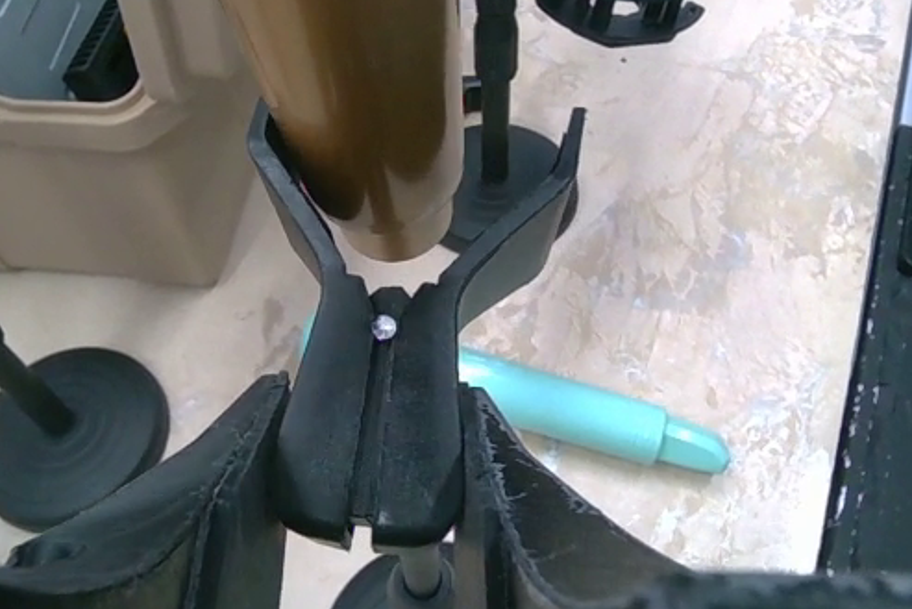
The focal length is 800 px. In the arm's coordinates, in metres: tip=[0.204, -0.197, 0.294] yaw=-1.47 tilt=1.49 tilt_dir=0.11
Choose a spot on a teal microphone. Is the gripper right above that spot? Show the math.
Teal microphone: at (555, 408)
Going straight down, the gripper lands at: (376, 402)
Offset right in the picture ≈ 0.055 m
Offset up in the picture ≈ 0.125 m
Picture right, in the arm's axes = (cos(yaw), sin(yaw)) = (cos(-1.47), sin(-1.47)) = (0.101, -0.995)
Picture up, in the arm's axes = (-sin(yaw), cos(yaw)) = (0.995, 0.101)
Move = offset right × picture right + offset up × picture up = 0.055 × (0.101, -0.995) + 0.125 × (0.995, 0.101) = (0.130, -0.042) m
Goal = tip + move = (0.204, -0.197) + (0.130, -0.042) = (0.334, -0.239) m
Length of the move = √(0.130² + (-0.042)²) = 0.137 m
Lined up (within 0.02 m)? 0.137 ≥ 0.02, so no
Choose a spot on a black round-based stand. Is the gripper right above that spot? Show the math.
Black round-based stand: at (45, 472)
Going straight down, the gripper lands at: (376, 402)
Offset right in the picture ≈ -0.224 m
Offset up in the picture ≈ 0.104 m (measured in the arm's xy plane; from this camera angle, the point appears below the landing spot)
Picture right, in the arm's axes = (cos(yaw), sin(yaw)) = (cos(-1.47), sin(-1.47)) = (0.101, -0.995)
Picture up, in the arm's axes = (-sin(yaw), cos(yaw)) = (0.995, 0.101)
Move = offset right × picture right + offset up × picture up = -0.224 × (0.101, -0.995) + 0.104 × (0.995, 0.101) = (0.081, 0.233) m
Goal = tip + move = (0.204, -0.197) + (0.081, 0.233) = (0.285, 0.036) m
Length of the move = √(0.081² + 0.233²) = 0.247 m
Lined up (within 0.02 m)? 0.247 ≥ 0.02, so no
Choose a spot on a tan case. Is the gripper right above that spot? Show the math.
Tan case: at (45, 186)
Going straight down, the gripper lands at: (376, 402)
Offset right in the picture ≈ -0.210 m
Offset up in the picture ≈ 0.225 m
Picture right, in the arm's axes = (cos(yaw), sin(yaw)) = (cos(-1.47), sin(-1.47)) = (0.101, -0.995)
Picture up, in the arm's axes = (-sin(yaw), cos(yaw)) = (0.995, 0.101)
Move = offset right × picture right + offset up × picture up = -0.210 × (0.101, -0.995) + 0.225 × (0.995, 0.101) = (0.203, 0.232) m
Goal = tip + move = (0.204, -0.197) + (0.203, 0.232) = (0.407, 0.035) m
Length of the move = √(0.203² + 0.232²) = 0.308 m
Lined up (within 0.02 m)? 0.308 ≥ 0.02, so no
